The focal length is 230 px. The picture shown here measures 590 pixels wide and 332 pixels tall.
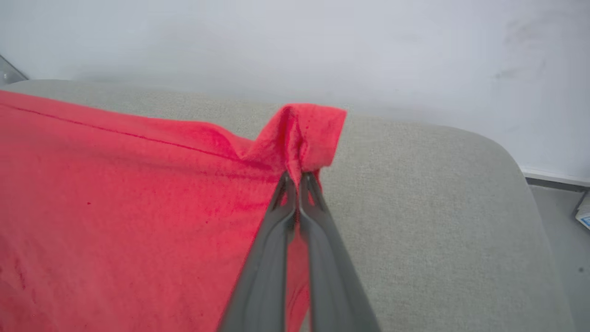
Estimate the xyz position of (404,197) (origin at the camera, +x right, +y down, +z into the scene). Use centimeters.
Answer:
(14.5, 4.5, 29.4)

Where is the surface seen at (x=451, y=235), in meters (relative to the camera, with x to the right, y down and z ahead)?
(0.193, 0.088, 0.269)

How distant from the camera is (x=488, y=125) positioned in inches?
18.94

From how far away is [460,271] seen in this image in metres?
0.249

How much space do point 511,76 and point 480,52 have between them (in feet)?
0.266

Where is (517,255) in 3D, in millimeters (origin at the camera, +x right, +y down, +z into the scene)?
(274, 113, 261)

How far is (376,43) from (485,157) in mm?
282

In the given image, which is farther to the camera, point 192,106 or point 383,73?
point 383,73

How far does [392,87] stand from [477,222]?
31.4cm

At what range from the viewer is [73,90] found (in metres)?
0.422

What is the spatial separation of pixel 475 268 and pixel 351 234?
0.489 feet

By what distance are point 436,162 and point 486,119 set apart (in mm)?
273

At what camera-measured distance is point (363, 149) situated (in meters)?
0.336

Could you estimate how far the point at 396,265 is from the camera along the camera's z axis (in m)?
0.249

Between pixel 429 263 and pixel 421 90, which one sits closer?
pixel 429 263

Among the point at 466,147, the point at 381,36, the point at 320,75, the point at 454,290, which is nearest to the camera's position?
the point at 454,290

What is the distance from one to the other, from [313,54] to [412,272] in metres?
0.432

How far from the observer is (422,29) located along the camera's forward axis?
0.403m

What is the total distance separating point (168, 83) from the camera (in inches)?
22.95

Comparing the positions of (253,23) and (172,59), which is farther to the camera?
(172,59)

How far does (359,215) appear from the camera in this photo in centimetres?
27.9

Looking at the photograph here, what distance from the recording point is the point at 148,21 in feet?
1.559

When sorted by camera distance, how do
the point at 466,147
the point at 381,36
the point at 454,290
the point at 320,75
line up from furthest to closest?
the point at 320,75
the point at 381,36
the point at 466,147
the point at 454,290
